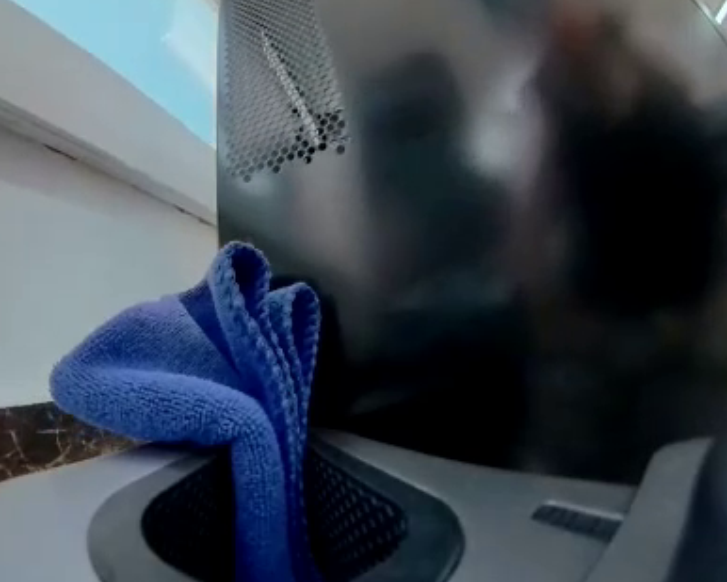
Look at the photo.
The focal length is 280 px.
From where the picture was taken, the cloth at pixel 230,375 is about 8.2 cm away.
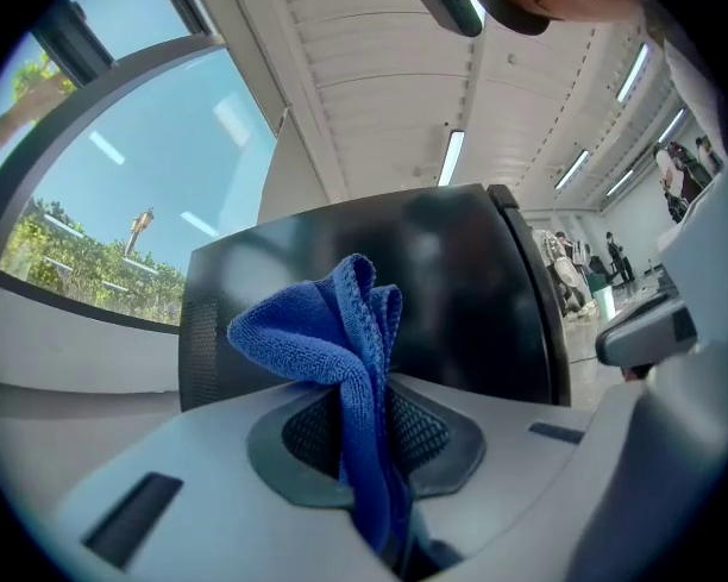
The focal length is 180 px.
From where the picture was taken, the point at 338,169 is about 227.4 cm away.
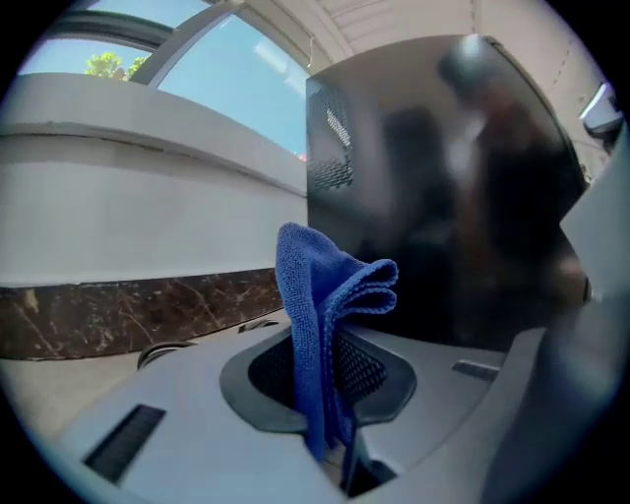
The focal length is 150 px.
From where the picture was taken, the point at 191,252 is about 19.2 cm away.
